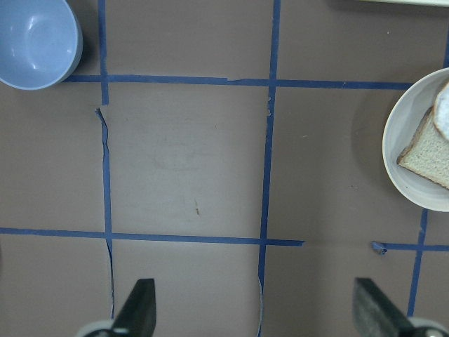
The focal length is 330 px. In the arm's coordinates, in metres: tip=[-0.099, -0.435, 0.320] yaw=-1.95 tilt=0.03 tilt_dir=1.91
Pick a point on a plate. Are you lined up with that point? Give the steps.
Plate: at (412, 105)
Spot straight below the gripper: (240, 178)
Error right in the picture ~ 0.245 m
Error up in the picture ~ 0.102 m
Picture right, in the arm's axes = (cos(yaw), sin(yaw)) = (cos(-1.95), sin(-1.95)) = (-0.370, -0.929)
Picture up, in the arm's axes = (-sin(yaw), cos(yaw)) = (0.929, -0.370)
Move = error right * picture right + error up * picture up = 0.245 * (-0.370, -0.929) + 0.102 * (0.929, -0.370) = (0.004, -0.265) m
New position = tip + move = (-0.099, -0.435) + (0.004, -0.265) = (-0.095, -0.700) m
Distance to move = sqrt(0.004**2 + (-0.265)**2) = 0.265 m
Lined up (within 0.02 m)? 0.265 >= 0.02, so no
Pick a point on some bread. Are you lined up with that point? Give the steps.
Bread: at (424, 157)
Spot straight below the gripper: (240, 178)
Error right in the picture ~ 0.257 m
Error up in the picture ~ 0.029 m
Picture right, in the arm's axes = (cos(yaw), sin(yaw)) = (cos(-1.95), sin(-1.95)) = (-0.370, -0.929)
Picture up, in the arm's axes = (-sin(yaw), cos(yaw)) = (0.929, -0.370)
Move = error right * picture right + error up * picture up = 0.257 * (-0.370, -0.929) + 0.029 * (0.929, -0.370) = (-0.068, -0.249) m
New position = tip + move = (-0.099, -0.435) + (-0.068, -0.249) = (-0.167, -0.684) m
Distance to move = sqrt((-0.068)**2 + (-0.249)**2) = 0.258 m
Lined up (within 0.02 m)? 0.258 >= 0.02, so no
